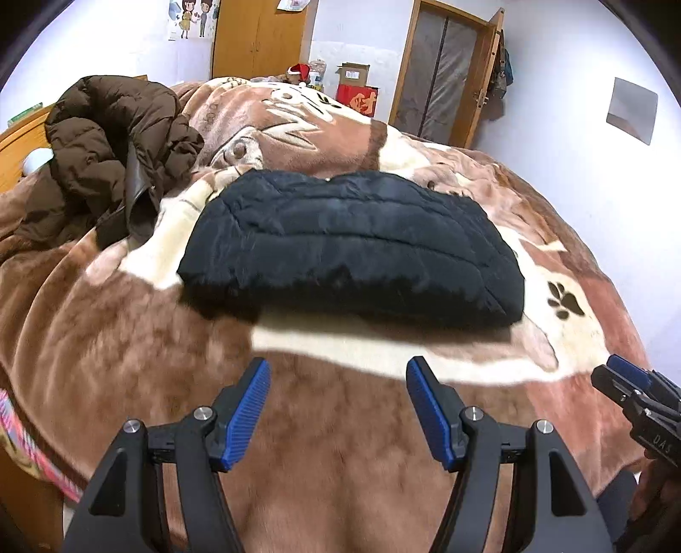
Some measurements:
Is the spot at 462,117 out past 100 cm from the camera? Format: JSON -> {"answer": true}
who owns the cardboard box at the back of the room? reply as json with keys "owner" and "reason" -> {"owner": null, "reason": "can't tell who owns it from a photo"}
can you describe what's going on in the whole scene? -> a folded black puffer jacket lies on a bed covered with a fuzzy brown and cream blanket, with a dark brown puffy jacket bunched up on the left. black gripper jaws with blue pads reach in from the bottom, and another gripper shows at the right edge. behind the bed there's a wooden cabinet, some boxes and an open door.
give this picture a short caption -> folding a puffer jacket on a bed
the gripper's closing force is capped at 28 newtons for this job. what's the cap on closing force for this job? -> 28 newtons
Looking from the camera, how much further away is the spot at 259,87 than the black quilted jacket near 349,247? Report lengths in cm. Format: JSON -> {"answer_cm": 25.3}
